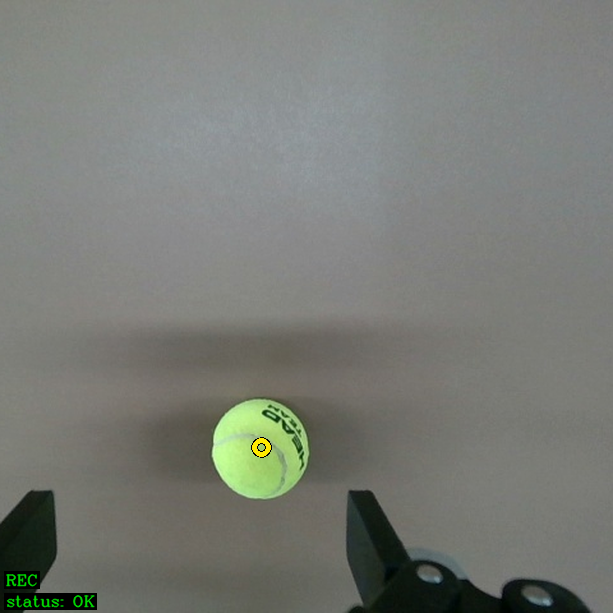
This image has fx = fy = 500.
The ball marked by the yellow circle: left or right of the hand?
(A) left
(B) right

B

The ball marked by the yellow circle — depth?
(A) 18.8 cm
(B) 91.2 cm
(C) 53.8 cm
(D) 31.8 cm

D

